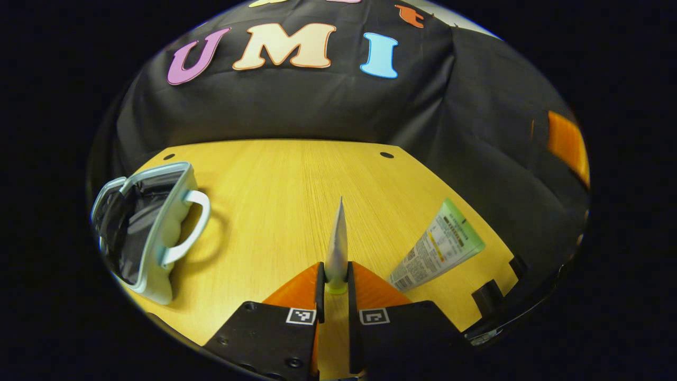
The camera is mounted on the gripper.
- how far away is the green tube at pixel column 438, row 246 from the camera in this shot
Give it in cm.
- 10.7cm or so.
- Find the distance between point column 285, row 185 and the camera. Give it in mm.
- Estimated at 359mm.
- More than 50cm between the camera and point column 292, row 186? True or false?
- False
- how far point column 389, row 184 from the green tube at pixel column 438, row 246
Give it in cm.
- Just about 32.5cm.
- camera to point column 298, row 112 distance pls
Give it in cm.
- About 54.8cm.
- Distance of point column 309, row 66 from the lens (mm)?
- Depth: 432mm.
